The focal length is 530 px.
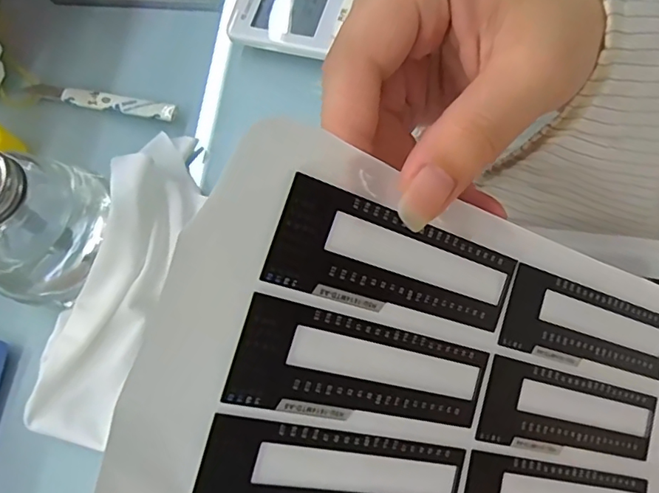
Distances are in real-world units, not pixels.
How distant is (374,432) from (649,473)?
0.429 feet

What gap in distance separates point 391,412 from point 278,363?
0.042 m

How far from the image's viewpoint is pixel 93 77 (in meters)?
0.353

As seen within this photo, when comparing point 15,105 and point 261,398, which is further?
point 15,105

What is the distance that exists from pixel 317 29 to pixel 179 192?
5.24 inches

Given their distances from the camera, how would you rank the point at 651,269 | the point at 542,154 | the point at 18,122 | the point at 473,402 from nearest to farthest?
the point at 473,402 → the point at 542,154 → the point at 651,269 → the point at 18,122

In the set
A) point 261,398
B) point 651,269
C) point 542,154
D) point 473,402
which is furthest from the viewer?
point 651,269

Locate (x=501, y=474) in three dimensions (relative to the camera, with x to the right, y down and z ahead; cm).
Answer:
(5.9, 7.8, 18.1)

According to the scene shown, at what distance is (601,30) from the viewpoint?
0.169 m

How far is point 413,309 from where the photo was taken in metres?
0.160

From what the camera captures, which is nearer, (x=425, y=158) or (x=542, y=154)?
(x=425, y=158)

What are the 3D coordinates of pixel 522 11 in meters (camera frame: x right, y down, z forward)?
(0.058, -0.070, 0.158)

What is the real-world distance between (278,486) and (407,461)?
0.140 feet

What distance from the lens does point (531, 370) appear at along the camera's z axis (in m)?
0.187

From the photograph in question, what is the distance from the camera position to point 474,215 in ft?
0.557

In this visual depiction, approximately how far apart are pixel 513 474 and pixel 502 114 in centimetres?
12.2

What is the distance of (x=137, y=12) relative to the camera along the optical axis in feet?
1.219

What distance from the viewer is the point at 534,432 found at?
187 millimetres

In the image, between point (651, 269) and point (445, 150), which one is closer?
point (445, 150)

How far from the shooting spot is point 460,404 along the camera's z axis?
173mm

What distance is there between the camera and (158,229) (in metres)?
0.295

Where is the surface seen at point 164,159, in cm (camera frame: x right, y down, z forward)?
(-9.8, -5.2, 31.4)

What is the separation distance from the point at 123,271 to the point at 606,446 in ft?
0.790
